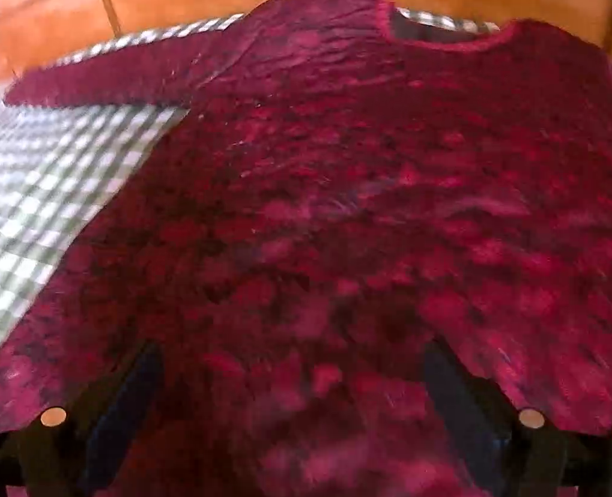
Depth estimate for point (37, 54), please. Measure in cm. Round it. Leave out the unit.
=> 59
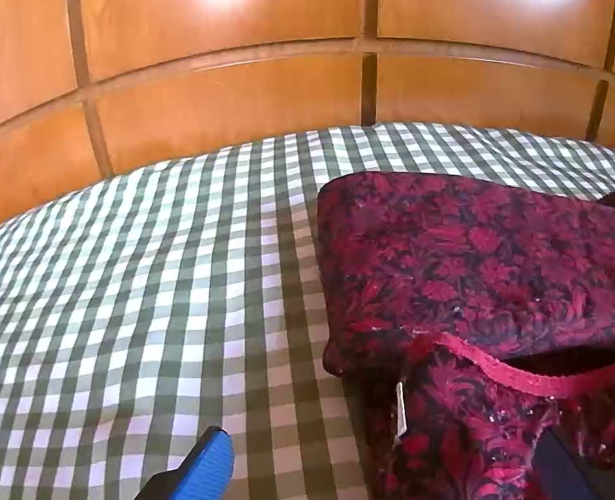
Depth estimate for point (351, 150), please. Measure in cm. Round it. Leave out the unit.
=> 47
